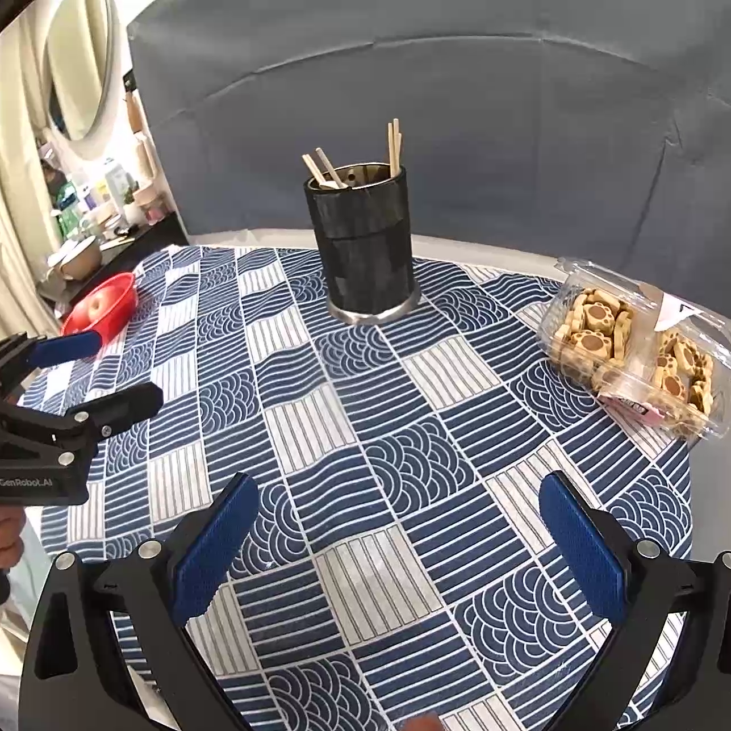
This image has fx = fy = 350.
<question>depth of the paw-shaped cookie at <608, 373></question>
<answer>About 0.277 meters.</answer>
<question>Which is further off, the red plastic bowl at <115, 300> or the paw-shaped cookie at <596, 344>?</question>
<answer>The red plastic bowl.</answer>
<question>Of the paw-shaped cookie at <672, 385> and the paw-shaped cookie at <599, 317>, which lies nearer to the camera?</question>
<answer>The paw-shaped cookie at <672, 385>.</answer>
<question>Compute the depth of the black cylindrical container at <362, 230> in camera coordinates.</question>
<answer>About 0.313 meters.</answer>
